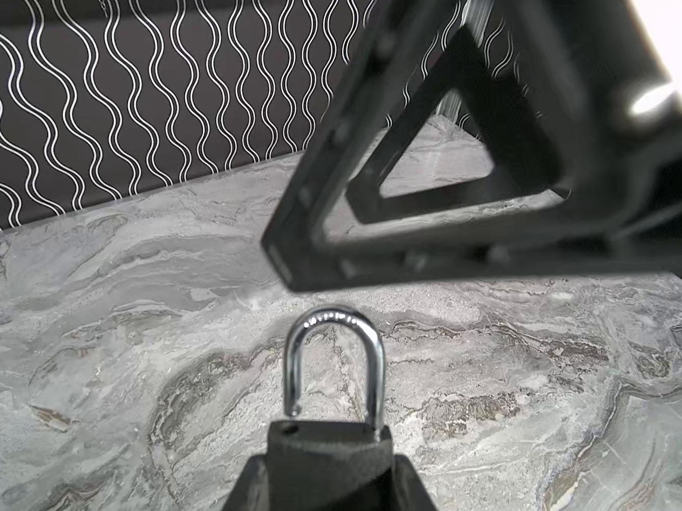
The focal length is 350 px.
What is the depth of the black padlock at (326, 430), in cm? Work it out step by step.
Actual span ≈ 3.1 cm
Endpoints: (269, 430), (388, 430)
Span in pixels = 388 − 269 = 119 px
Depth = focal length × actual span ÷ span in pixels = 350 × 3.1 ÷ 119 = 9.1 cm
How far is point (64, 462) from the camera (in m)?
0.32
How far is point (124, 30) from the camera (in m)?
0.45
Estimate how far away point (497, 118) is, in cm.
13.3
